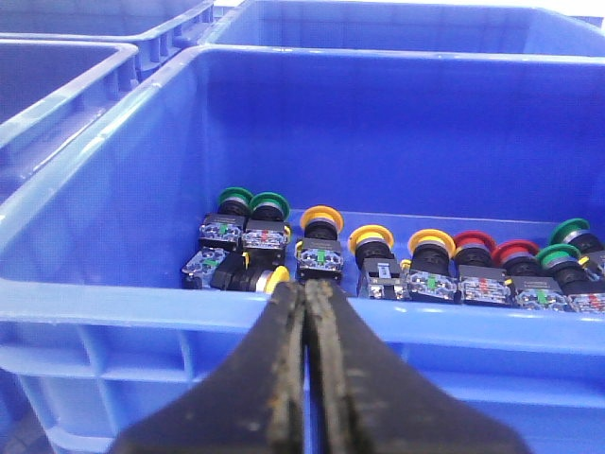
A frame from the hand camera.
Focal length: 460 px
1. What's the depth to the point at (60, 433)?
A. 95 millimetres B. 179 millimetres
B
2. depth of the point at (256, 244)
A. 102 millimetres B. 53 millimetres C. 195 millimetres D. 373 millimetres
D
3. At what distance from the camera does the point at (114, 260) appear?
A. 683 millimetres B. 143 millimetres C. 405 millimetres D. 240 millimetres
D
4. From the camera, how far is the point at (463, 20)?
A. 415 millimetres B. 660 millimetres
B
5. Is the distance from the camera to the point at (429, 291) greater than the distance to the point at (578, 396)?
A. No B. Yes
B
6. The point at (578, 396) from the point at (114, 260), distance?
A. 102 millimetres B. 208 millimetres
B
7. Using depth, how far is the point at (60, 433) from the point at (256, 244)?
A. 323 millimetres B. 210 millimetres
B
